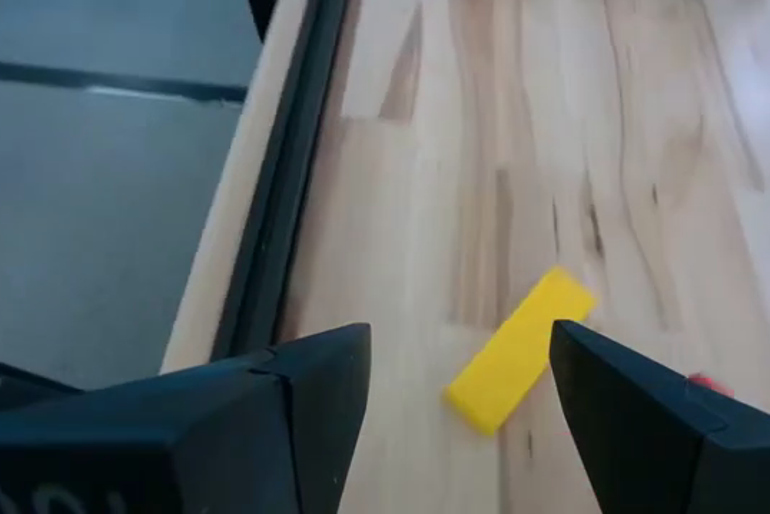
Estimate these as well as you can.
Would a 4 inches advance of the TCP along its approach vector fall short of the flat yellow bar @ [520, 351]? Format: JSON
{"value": false}

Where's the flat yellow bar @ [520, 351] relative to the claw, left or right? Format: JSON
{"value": "right"}

